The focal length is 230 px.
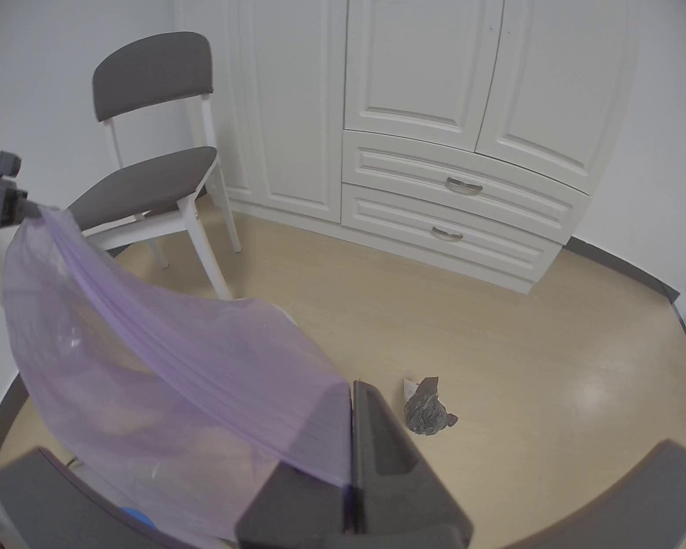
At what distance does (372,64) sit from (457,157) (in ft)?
1.172

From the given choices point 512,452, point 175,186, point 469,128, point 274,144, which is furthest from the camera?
point 274,144

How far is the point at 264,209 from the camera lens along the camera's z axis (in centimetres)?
103.1

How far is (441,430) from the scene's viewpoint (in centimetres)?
45.0

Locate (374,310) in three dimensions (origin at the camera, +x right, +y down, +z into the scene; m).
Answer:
(0.100, 0.112, 0.707)

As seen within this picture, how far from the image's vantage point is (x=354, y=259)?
88.2 cm

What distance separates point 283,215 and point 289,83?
54.7 cm

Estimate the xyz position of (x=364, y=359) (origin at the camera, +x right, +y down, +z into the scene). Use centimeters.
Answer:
(5.6, 22.7, 58.8)

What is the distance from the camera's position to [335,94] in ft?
1.891

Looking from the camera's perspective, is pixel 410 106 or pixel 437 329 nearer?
pixel 410 106

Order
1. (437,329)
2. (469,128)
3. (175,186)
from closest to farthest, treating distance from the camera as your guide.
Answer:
(175,186), (469,128), (437,329)

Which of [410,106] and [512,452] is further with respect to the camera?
[410,106]

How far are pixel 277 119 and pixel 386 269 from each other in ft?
2.224

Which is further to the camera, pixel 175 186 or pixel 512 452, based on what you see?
pixel 512 452

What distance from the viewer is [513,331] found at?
25.31 inches

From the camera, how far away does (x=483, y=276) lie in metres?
0.788

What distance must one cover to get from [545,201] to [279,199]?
98.0 cm

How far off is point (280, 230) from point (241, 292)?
1.253 ft

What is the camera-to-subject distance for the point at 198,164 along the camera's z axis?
1.452ft

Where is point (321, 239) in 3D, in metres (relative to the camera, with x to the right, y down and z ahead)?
(-0.091, -0.152, 0.972)

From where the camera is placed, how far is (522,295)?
75.5 centimetres

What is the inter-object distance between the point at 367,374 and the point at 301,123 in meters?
0.800

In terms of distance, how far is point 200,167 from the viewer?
1.412ft
